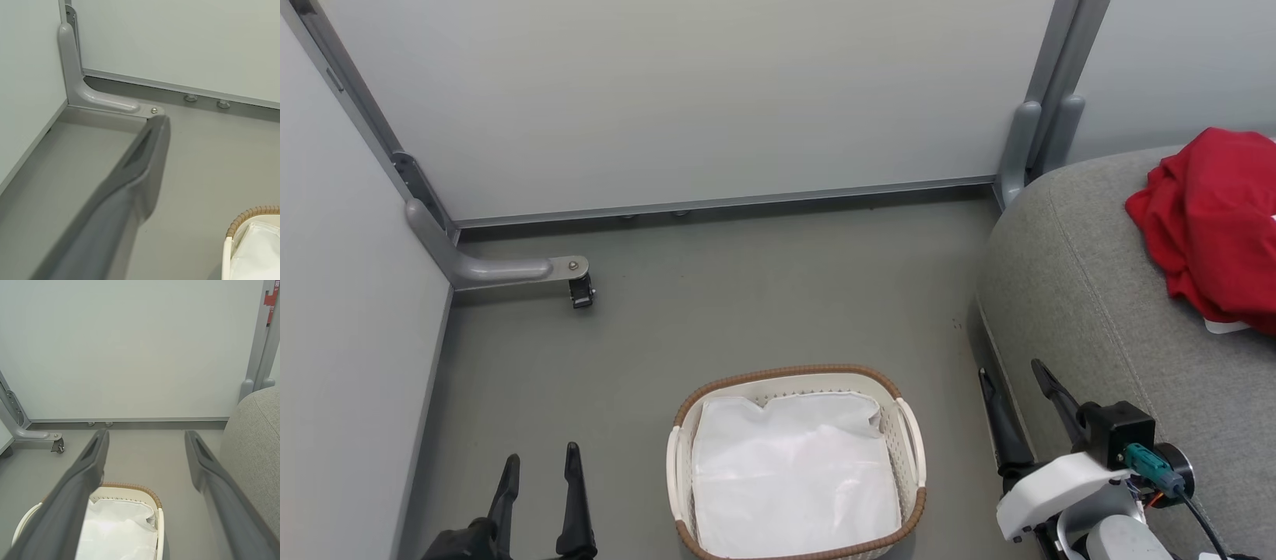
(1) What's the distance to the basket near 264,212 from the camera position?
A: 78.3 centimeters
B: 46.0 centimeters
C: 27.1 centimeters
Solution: B
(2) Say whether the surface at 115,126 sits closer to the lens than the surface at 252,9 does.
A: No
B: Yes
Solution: A
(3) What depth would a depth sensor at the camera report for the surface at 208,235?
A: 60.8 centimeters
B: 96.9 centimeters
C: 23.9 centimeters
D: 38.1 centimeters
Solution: A
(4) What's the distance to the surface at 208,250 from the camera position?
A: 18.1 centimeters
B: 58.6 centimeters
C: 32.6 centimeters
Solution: B
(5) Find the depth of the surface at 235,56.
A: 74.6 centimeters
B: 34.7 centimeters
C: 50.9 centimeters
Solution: A
